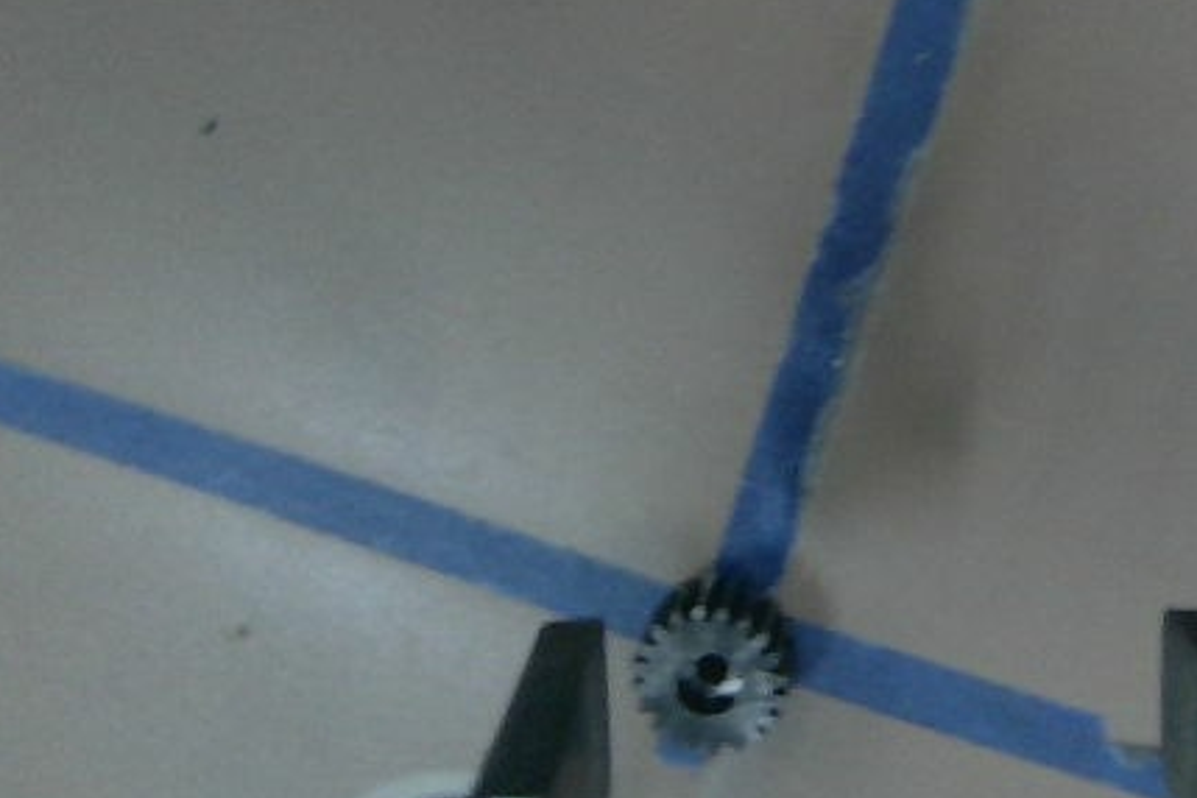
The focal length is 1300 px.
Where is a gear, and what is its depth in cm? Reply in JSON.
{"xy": [712, 659], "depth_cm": 18.5}
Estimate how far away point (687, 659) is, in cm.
18.3
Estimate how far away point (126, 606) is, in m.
0.199
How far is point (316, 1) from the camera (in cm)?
18.0
